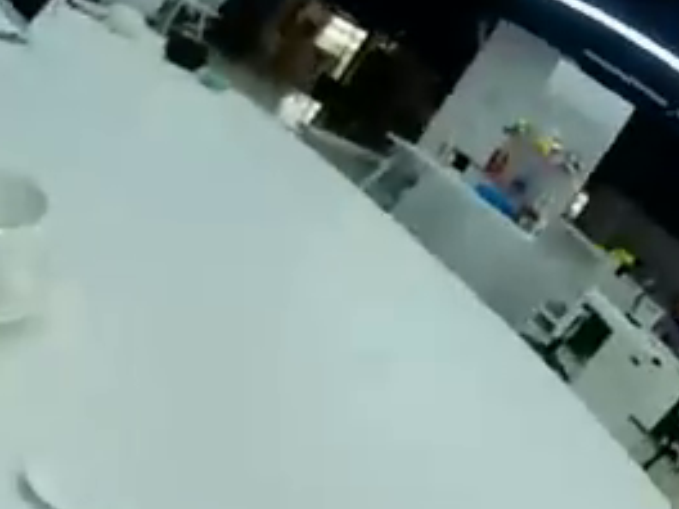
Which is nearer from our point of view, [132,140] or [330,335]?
[330,335]

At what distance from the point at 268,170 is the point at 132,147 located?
0.33m

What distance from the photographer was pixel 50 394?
29.9 centimetres

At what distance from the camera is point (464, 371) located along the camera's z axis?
0.75 meters

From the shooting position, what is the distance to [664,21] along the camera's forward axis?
302.9 cm

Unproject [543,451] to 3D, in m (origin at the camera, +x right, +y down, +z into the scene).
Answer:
(0.293, 0.267, 0.689)

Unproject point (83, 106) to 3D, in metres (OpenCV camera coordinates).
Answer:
(-0.394, -0.241, 0.767)

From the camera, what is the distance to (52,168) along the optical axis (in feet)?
1.79

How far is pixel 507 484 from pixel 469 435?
7.5 cm

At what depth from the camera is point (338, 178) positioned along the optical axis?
4.315ft

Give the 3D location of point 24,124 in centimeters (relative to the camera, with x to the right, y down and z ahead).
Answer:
(-39.5, -17.5, 59.7)

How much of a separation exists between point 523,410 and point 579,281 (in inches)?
98.01

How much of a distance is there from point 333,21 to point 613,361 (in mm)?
4284

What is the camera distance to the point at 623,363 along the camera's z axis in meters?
2.90

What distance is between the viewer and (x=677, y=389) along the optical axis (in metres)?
3.11

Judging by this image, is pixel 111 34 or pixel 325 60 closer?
pixel 111 34

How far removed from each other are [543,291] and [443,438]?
2.647 feet

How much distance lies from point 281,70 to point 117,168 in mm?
5256

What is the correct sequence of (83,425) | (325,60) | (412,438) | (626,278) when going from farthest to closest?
(325,60)
(626,278)
(412,438)
(83,425)

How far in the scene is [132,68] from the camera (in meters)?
1.16

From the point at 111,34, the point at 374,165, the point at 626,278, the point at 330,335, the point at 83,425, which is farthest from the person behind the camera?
the point at 626,278

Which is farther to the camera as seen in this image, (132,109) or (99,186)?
(132,109)

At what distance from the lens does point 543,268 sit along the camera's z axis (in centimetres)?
127.9
